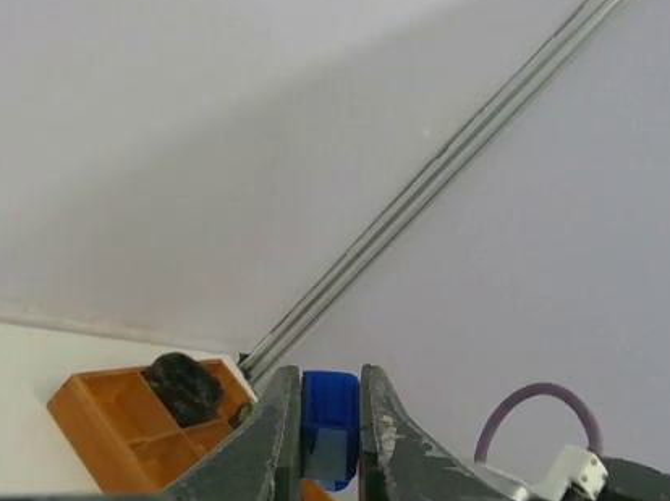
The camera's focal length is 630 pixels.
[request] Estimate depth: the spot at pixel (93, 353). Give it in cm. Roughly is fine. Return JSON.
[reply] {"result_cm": 72}
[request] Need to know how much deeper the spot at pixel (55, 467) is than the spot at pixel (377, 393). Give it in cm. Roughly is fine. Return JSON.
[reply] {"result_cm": 43}
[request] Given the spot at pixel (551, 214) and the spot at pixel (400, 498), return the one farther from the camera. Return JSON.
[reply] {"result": "spot at pixel (551, 214)"}
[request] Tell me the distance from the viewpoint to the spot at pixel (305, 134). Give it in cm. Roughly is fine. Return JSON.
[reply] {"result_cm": 74}
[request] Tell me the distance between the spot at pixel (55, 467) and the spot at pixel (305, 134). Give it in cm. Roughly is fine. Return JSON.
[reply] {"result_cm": 44}
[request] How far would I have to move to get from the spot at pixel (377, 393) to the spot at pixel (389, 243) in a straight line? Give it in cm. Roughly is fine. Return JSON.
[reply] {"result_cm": 84}
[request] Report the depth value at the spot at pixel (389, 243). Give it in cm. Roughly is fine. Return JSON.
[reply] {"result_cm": 95}
